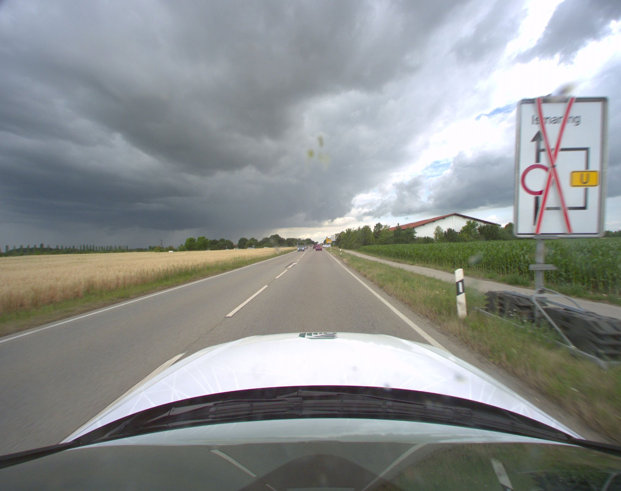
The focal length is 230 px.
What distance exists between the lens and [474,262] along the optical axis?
45.3 feet

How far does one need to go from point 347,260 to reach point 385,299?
13.1 m

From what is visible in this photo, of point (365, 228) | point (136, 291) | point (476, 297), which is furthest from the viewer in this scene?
point (365, 228)

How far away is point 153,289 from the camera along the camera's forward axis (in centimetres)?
912

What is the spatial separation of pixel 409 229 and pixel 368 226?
36.5 feet

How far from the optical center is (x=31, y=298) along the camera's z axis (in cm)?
650

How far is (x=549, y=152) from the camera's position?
11.5 feet

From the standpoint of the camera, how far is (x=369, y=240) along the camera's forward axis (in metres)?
61.5

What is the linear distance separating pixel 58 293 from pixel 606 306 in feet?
51.9

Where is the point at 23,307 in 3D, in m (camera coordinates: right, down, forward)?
(-7.95, 1.70, 6.34)

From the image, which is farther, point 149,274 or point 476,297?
point 149,274

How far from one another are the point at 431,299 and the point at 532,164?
9.57 feet

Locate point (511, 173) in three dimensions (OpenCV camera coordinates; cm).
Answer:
(305, -108, 360)

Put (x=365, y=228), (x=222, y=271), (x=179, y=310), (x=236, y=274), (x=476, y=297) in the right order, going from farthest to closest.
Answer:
(x=365, y=228) > (x=222, y=271) > (x=236, y=274) > (x=179, y=310) > (x=476, y=297)

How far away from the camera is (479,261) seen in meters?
13.2

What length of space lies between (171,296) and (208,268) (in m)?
8.07

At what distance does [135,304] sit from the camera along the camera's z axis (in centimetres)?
679

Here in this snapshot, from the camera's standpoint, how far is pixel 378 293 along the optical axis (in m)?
7.27

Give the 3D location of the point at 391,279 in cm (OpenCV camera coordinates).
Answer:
(271, 124, 817)

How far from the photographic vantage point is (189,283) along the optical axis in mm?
10759

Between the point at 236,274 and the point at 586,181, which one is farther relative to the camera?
the point at 236,274

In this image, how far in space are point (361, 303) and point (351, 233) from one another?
243ft

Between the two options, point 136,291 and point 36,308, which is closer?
point 36,308
